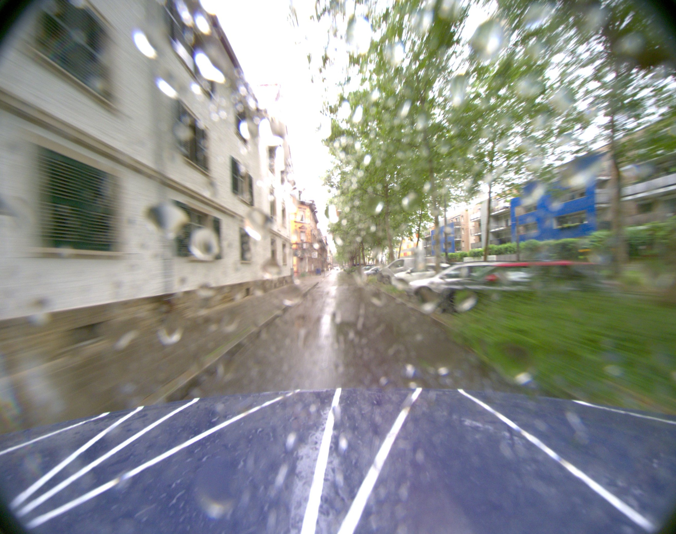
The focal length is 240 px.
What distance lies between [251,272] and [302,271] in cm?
2509

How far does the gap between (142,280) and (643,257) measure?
2986cm

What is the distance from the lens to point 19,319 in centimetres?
332

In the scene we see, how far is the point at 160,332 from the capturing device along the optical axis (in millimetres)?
5702

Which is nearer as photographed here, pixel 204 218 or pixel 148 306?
pixel 148 306

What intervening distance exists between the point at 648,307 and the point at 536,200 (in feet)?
128

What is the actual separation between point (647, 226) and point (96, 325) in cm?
3020

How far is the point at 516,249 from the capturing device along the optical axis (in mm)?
30784

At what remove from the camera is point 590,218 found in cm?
2423

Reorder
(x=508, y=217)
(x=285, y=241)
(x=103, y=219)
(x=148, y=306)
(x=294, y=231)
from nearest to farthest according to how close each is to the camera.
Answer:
1. (x=103, y=219)
2. (x=148, y=306)
3. (x=285, y=241)
4. (x=294, y=231)
5. (x=508, y=217)

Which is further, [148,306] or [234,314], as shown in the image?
[234,314]

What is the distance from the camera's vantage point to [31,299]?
347 cm

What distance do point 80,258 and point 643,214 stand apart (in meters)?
34.6

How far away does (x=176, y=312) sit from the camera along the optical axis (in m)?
6.36

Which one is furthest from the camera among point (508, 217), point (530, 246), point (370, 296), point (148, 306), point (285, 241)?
point (508, 217)

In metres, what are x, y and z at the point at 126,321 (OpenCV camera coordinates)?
(-4.37, 1.07, 4.88)

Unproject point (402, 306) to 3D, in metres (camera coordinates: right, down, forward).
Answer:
(2.17, 1.28, 8.21)

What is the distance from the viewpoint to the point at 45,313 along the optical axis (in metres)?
3.61

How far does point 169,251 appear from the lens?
632cm

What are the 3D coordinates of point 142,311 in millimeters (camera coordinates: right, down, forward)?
(-4391, 941, 5296)

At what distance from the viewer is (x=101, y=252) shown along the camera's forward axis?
4.46 m

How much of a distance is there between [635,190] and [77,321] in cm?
3538

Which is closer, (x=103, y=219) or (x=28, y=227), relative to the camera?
(x=28, y=227)
